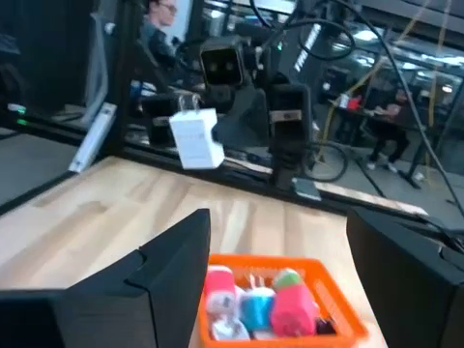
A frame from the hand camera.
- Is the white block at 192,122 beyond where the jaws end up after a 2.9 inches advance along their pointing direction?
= Yes.
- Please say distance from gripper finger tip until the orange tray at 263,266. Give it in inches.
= 10.4
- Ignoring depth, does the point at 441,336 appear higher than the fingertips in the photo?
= No.
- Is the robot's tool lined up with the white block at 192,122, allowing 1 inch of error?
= No.
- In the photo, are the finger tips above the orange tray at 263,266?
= Yes.
